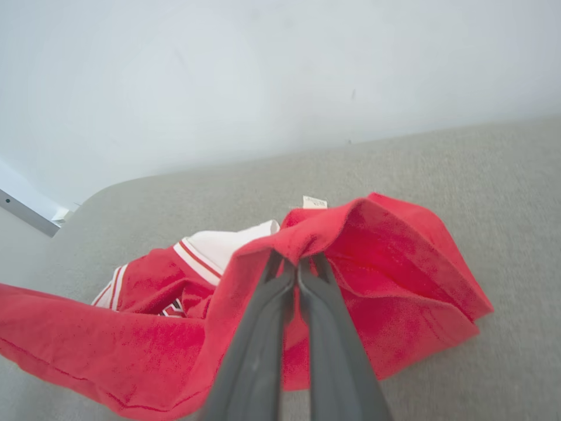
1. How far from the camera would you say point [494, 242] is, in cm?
20.6 cm
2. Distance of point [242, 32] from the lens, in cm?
45.9 cm
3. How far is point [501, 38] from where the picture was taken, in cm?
34.8 cm
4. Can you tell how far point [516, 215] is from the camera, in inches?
8.4 in
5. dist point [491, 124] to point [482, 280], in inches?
8.3 in
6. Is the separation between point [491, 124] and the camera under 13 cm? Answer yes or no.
no
